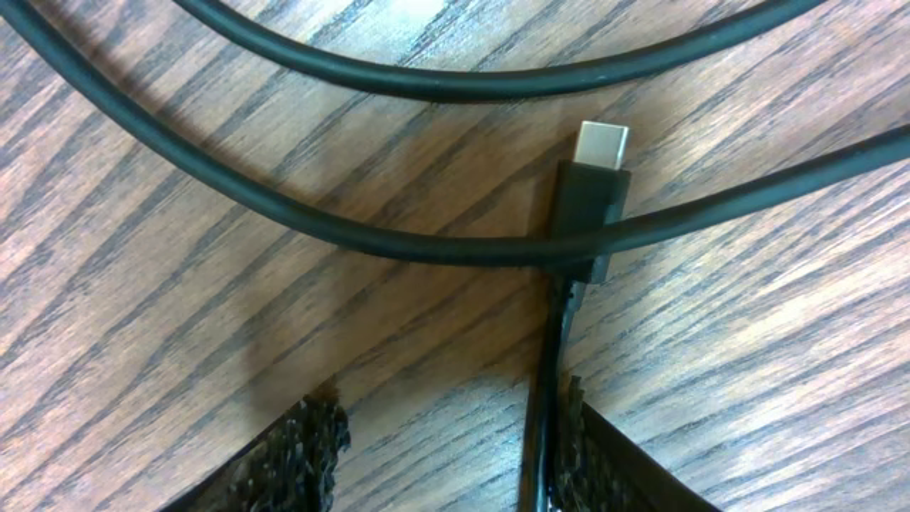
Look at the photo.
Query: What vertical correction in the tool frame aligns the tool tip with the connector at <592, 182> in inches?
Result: up: 1.9 inches
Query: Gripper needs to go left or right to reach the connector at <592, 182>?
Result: right
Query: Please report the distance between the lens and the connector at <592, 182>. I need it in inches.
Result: 3.1 inches
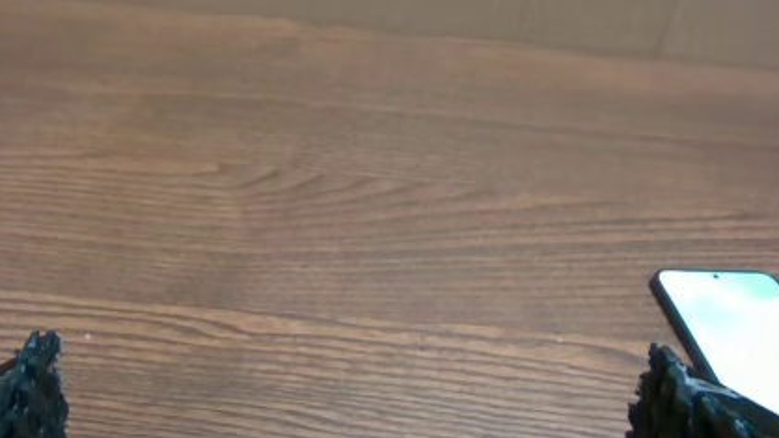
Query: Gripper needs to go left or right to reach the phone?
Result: right
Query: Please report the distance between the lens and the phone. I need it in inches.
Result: 12.2 inches
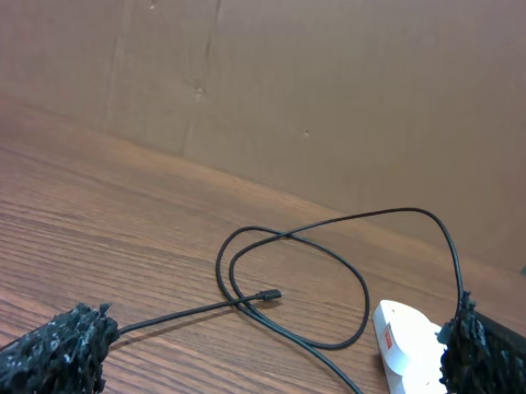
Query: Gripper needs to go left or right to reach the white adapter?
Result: right
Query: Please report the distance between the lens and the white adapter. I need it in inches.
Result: 12.2 inches
